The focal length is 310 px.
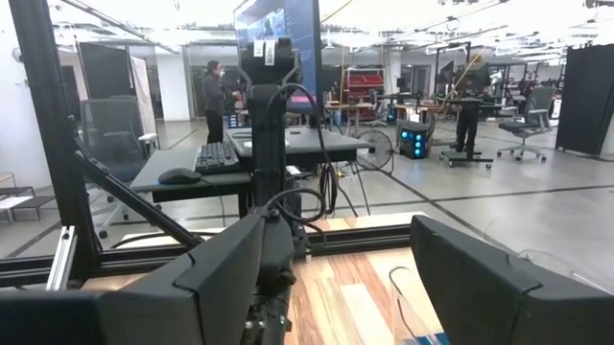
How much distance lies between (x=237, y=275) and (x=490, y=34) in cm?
669.1

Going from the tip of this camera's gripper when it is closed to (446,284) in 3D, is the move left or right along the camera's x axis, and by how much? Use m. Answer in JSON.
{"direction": "right", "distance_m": 0.027}

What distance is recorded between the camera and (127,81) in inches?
139.68

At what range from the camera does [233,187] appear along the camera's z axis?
1014 millimetres

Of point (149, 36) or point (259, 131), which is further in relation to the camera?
point (149, 36)

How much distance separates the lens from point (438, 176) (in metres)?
4.40

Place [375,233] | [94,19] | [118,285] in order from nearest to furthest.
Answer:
[118,285], [375,233], [94,19]

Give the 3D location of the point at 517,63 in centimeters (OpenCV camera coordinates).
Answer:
(365.5, -191.3, 535.0)

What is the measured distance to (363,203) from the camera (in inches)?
136.20

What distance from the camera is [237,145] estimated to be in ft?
3.81

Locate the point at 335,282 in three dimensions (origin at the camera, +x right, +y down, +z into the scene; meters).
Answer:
(0.053, 0.201, 0.577)

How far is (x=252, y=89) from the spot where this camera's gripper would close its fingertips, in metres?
0.36

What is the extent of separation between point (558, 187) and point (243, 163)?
4.34m

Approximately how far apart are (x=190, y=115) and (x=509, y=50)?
5.75m

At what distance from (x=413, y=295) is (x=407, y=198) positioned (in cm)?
323.3

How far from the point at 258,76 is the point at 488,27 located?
635.2 cm

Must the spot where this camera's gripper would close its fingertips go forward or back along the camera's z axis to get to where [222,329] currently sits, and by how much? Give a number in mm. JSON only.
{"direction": "back", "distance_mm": 37}

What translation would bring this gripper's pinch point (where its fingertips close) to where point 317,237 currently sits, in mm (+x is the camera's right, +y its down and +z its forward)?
(13, 126, 603)

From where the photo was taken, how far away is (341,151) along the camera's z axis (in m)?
1.12

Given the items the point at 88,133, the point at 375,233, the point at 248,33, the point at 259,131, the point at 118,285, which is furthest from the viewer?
the point at 88,133

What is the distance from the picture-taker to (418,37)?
18.219ft

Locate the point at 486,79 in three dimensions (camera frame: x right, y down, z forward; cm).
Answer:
(281.1, -148.3, 482.8)

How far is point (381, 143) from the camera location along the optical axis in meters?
5.16

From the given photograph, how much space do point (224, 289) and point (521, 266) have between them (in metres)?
0.07

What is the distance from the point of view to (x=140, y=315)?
1.67 inches

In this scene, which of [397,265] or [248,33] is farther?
[248,33]

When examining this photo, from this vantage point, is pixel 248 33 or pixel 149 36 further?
pixel 149 36
